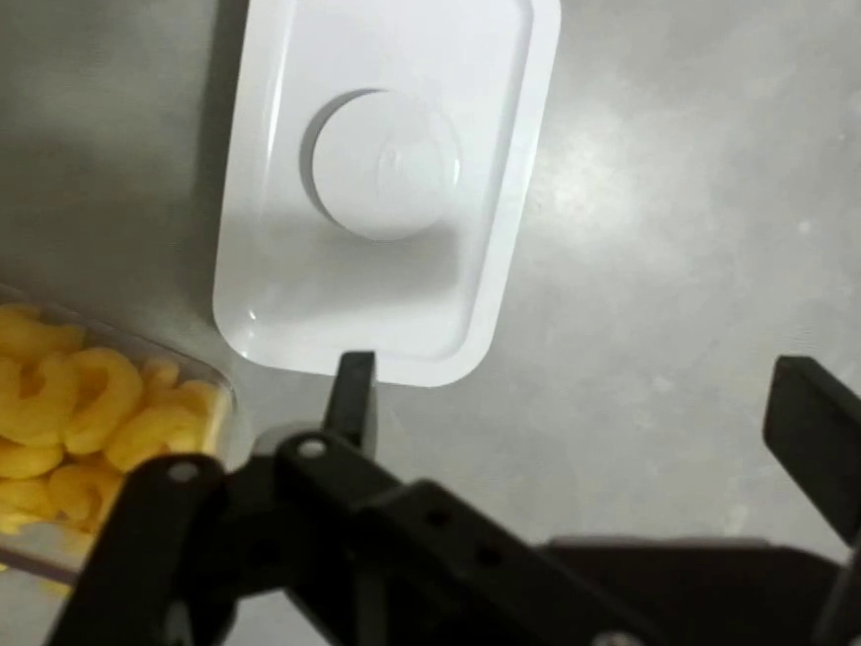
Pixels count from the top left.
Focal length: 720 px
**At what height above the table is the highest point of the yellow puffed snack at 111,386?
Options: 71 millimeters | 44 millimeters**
44 millimeters

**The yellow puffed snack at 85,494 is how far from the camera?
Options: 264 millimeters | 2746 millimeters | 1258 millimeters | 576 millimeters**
264 millimeters

